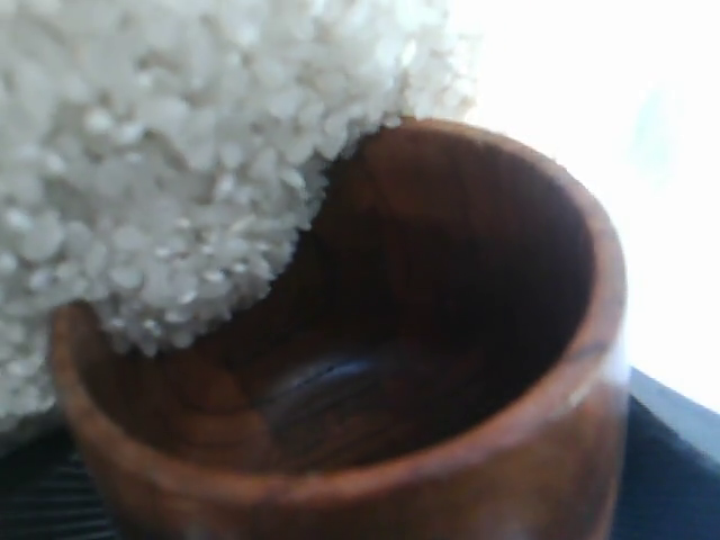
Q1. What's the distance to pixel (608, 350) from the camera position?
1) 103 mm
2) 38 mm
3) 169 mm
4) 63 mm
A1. 4

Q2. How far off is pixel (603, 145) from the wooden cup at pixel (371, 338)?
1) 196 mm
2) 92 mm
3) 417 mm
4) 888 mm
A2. 1

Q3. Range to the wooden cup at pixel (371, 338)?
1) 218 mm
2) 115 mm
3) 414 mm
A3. 2

